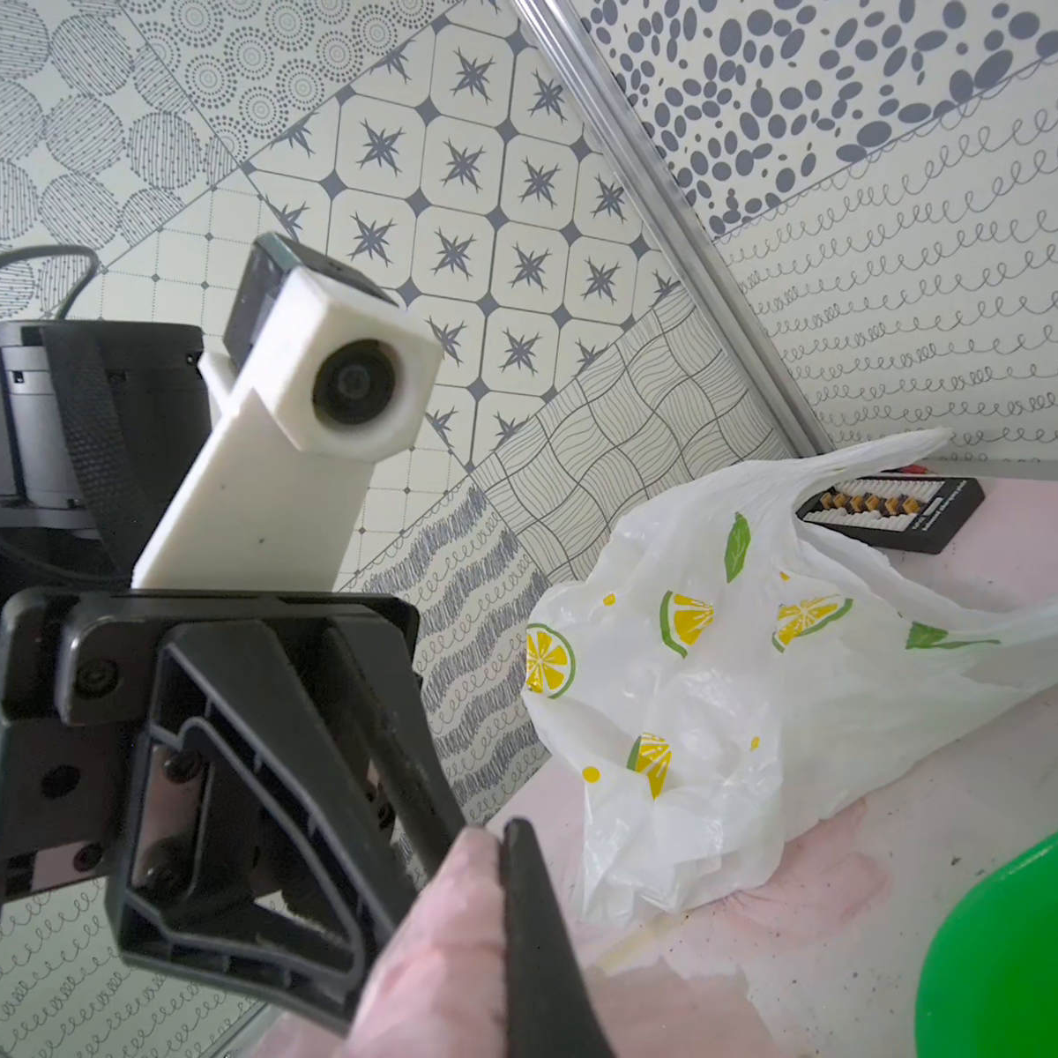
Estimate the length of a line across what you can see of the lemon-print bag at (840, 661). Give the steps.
True span ≈ 26.3 cm
Opposite edges: (717, 472), (909, 766)
Span in the image = √((909 - 717)² + (766 - 472)²) = 351 px
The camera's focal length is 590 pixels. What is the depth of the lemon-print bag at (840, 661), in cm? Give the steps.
Depth = focal length · true span / span in the image = 590 · 26.3 / 351 = 44.2 cm
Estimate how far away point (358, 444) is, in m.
0.141
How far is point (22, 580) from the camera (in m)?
0.188
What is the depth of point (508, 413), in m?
0.617
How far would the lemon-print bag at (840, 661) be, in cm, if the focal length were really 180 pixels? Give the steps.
Depth = focal length · true span / span in the image = 180 · 26.3 / 351 = 13.5 cm
